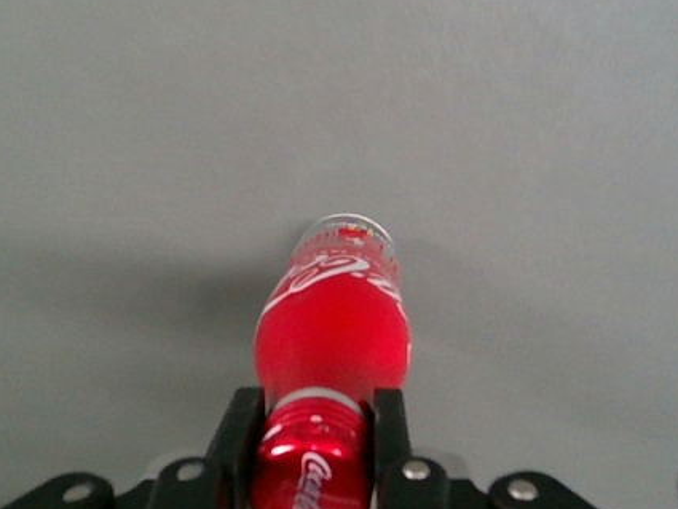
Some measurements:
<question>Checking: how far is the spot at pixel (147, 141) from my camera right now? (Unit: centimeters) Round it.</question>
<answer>33 cm</answer>
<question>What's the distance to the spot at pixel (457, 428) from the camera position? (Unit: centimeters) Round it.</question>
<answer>37 cm</answer>
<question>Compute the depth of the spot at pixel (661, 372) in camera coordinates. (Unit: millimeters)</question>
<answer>358 mm</answer>
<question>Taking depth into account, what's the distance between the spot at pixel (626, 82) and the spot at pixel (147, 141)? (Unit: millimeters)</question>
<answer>262 mm</answer>
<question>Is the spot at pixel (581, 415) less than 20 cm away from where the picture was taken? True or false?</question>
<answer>false</answer>
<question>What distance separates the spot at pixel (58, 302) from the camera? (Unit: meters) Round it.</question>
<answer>0.36 m</answer>
